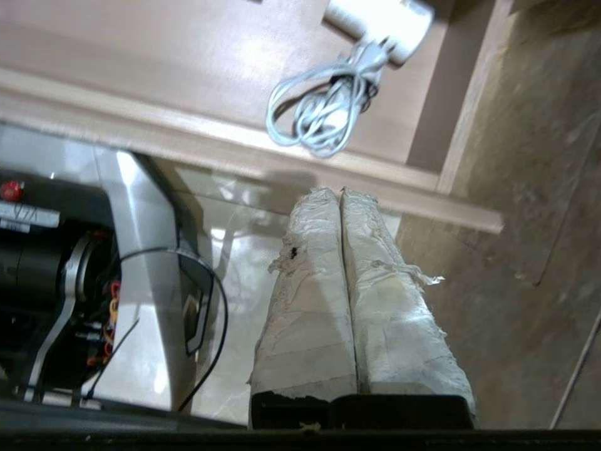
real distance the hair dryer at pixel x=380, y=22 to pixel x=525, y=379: 437mm
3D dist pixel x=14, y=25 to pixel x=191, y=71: 216mm
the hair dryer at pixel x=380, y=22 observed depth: 468mm
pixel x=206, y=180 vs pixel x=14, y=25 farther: pixel x=206, y=180
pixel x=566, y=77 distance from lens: 466mm
